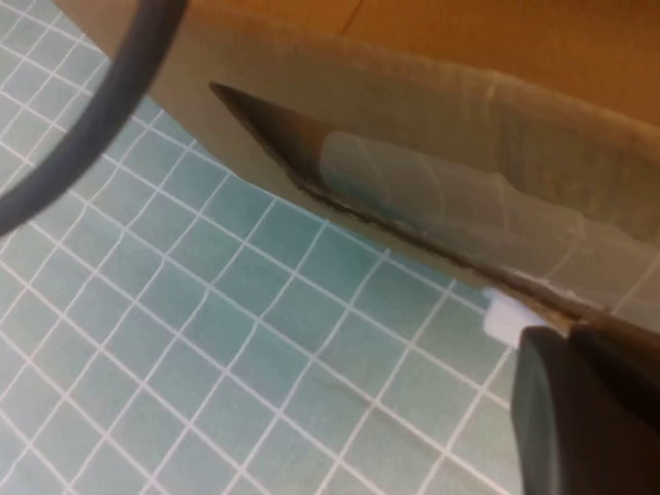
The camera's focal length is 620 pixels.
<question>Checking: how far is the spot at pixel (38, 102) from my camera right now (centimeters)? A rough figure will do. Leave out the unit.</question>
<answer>58</answer>
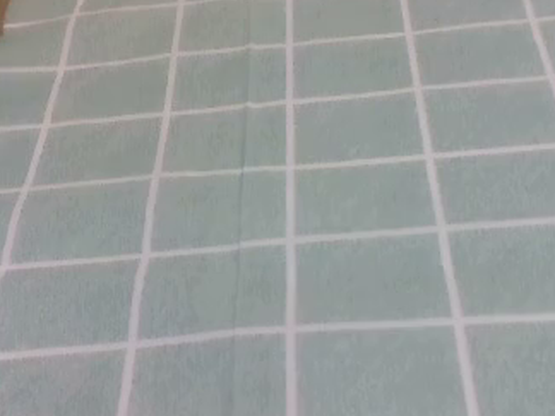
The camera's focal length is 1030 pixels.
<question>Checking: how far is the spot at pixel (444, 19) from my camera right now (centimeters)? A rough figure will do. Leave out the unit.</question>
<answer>44</answer>
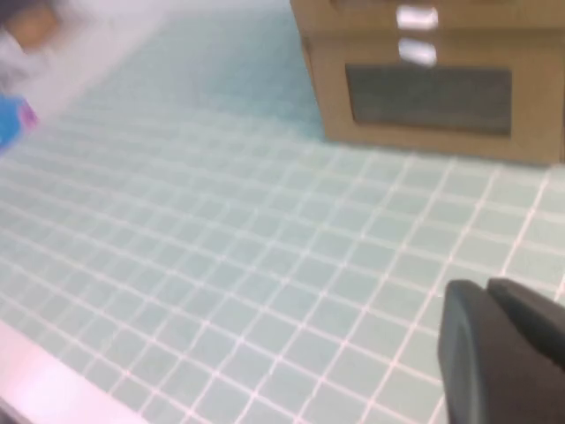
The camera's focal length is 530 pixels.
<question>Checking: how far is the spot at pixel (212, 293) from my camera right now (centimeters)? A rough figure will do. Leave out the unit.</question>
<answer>58</answer>
